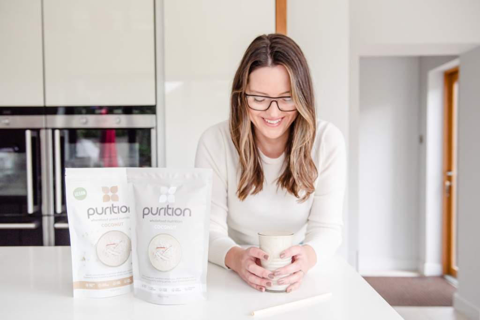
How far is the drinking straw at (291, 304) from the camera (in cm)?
60.0
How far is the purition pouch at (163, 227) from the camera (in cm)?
60.7
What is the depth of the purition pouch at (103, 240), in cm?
63.3
